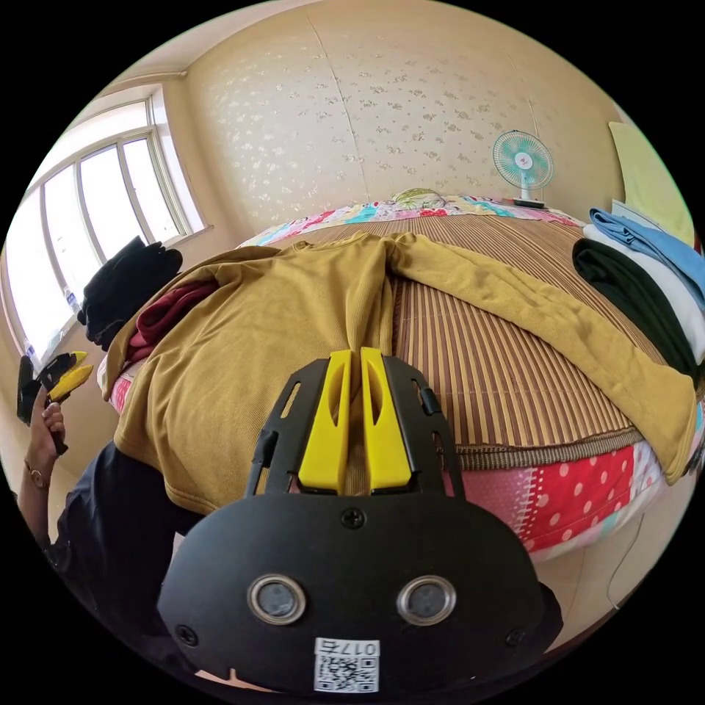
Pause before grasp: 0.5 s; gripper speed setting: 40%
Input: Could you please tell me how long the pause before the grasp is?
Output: The pause before the grasp is 0.5 s.
Input: whats closer to the camera pixel (504, 222) or pixel (507, 246)
Output: pixel (507, 246)
Input: What's the depth of pixel (495, 404) in this frame (cm)?
Output: 12
Input: Looking at this photo, is pixel (479, 240) farther from the camera than the bed at pixel (499, 382)? Write 1 for yes and 0 for no.
Output: 1
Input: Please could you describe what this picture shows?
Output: A black and yellow gripper is held over a mustard long-sleeved garment spread on a bed with a striped cover, with folded clothes on both sides, a fan near the wall, a window on the left, and a person's hand holding another black and yellow device.
Input: What distance separates the striped mat at pixel (470, 352) from the camera (cm)?
Output: 15
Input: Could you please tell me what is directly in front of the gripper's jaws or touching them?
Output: A mustard-coloured garment
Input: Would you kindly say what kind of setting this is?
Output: A bedroom, by a bed
